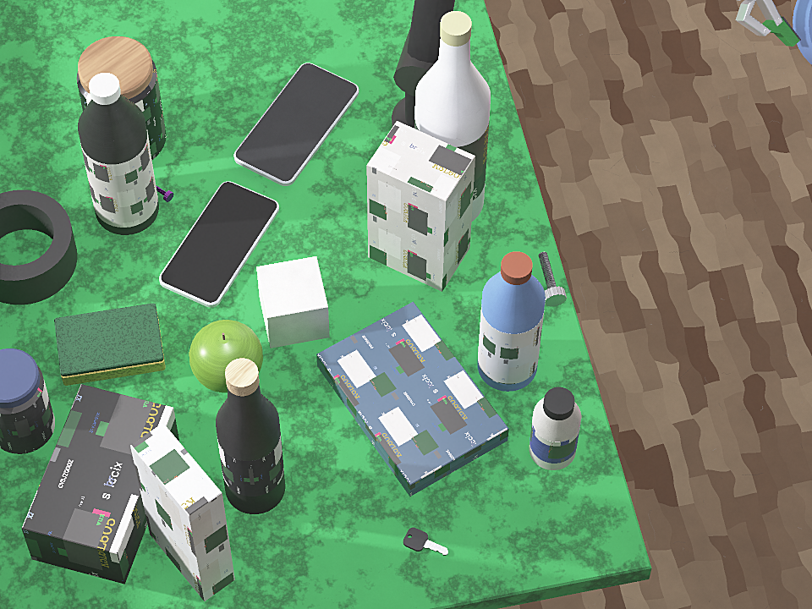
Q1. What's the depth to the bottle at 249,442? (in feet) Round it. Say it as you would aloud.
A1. seven feet

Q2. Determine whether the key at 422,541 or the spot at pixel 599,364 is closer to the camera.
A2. the key at 422,541

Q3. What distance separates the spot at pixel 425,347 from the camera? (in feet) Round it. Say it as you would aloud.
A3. seven feet

